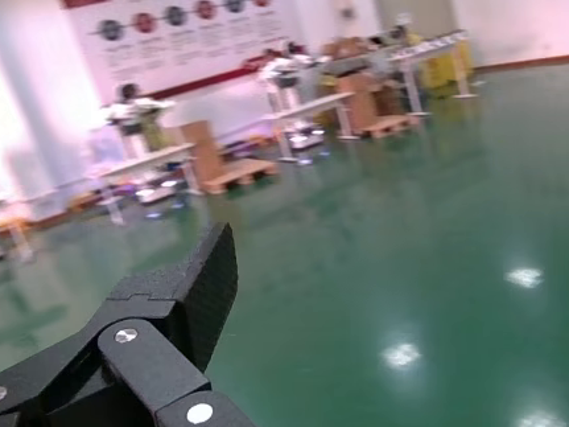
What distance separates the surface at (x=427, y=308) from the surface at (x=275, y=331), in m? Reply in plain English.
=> A string stretched from the surface at (x=427, y=308) to the surface at (x=275, y=331) would measure 0.9 metres.
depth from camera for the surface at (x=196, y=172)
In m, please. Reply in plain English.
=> Looking through the camera, the surface at (x=196, y=172) is about 8.1 metres away.
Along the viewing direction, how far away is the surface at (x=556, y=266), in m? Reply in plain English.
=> The scene depth at the surface at (x=556, y=266) is 2.8 metres.
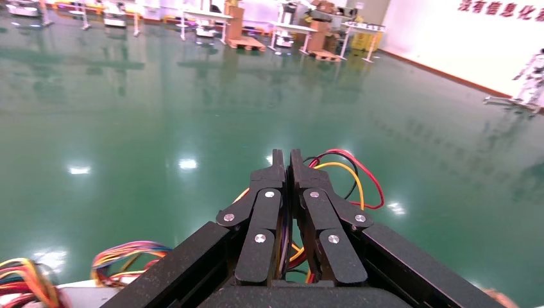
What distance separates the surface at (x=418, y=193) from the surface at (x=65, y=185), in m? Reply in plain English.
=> A string stretched from the surface at (x=418, y=193) to the surface at (x=65, y=185) would measure 2.9 metres.
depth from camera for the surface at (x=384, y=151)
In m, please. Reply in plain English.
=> Looking through the camera, the surface at (x=384, y=151) is about 3.3 metres away.
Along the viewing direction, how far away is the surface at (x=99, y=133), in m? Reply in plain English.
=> The scene depth at the surface at (x=99, y=133) is 2.5 metres.
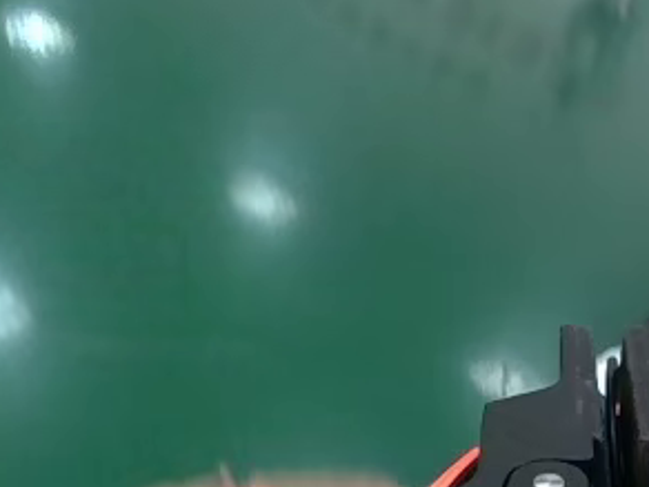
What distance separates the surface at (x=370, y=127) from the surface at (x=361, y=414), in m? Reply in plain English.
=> A string stretched from the surface at (x=370, y=127) to the surface at (x=361, y=414) would measure 1.1 metres.
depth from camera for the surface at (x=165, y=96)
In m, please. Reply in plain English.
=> Looking through the camera, the surface at (x=165, y=96) is about 2.6 metres away.
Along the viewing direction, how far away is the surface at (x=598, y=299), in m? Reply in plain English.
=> The scene depth at the surface at (x=598, y=299) is 2.4 metres.
